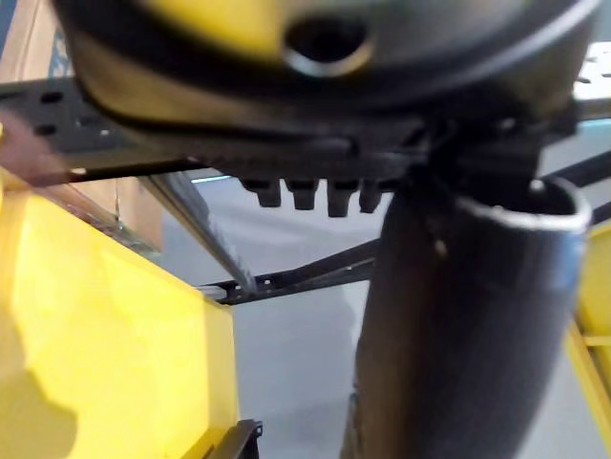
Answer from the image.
Are the camera and point (442, 96) separated by more than 3 cm? Yes.
Determine whether point (389, 308) is positioned at a distance of less than 14 cm from the camera. Yes.
what depth is point (82, 152) at
In centimeters, please. 11.1 cm.
Check whether point (162, 160) lies at a greater depth than point (289, 184). Yes.
Find the distance between point (9, 390) and the camera. In centimeters, please. 10.5 cm.
Point (42, 60) — depth? In centimeters, please. 31.9 cm.
